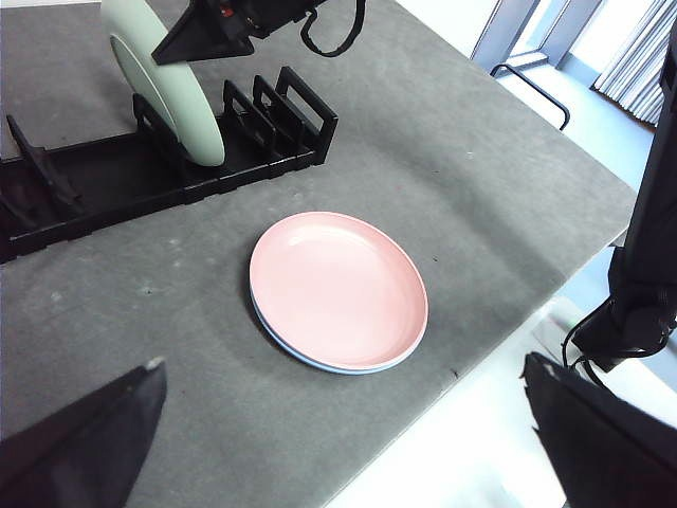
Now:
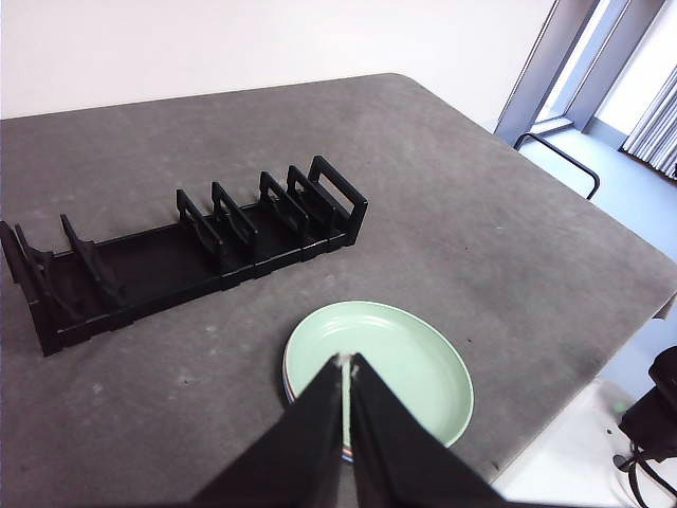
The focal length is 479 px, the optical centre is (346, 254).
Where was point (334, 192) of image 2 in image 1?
[303, 106]
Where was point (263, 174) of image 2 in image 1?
[227, 82]
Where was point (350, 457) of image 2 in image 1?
[316, 364]
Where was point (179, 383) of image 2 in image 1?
[142, 293]
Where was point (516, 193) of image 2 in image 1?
[488, 118]
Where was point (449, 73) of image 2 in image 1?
out of view
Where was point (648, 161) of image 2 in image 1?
[618, 100]
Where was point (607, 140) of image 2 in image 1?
[580, 77]
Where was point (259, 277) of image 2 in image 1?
[224, 193]
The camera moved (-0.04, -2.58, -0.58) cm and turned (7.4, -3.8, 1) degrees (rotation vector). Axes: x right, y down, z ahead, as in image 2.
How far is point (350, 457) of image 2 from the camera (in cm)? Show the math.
In image 1: (316, 364)
Lens distortion: small
With the camera's turn undone = (316, 364) rotated by (-7.4, 3.8, -1) degrees = (350, 432)
Disparity in y = 432 - 457 = -25 px
Pixels from centre = 432 - 254 = 178 px
Depth = (focal length * move down - pixels from centre * move ahead) / disparity = (479 * (-2.58) - 178 * (-0.58)) / (-25) = (-1235.82 - (-103.24)) / (-25) = -1132.58 / (-25) = 45.3 cm
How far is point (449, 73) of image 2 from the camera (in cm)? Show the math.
In image 1: out of view, so can't triangulate
Depth by eye: about 141.0 cm
